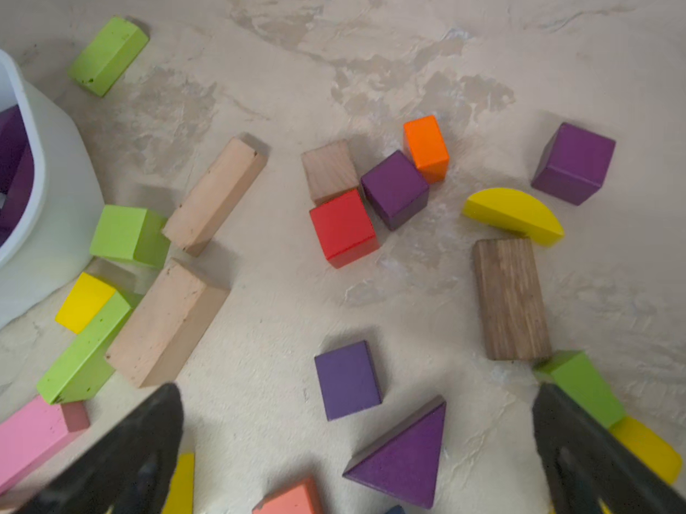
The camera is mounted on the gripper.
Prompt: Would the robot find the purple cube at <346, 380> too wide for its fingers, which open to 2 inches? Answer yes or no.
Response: No

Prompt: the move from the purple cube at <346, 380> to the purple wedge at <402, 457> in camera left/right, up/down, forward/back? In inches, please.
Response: right by 1.0, down by 0.8, back by 1.0

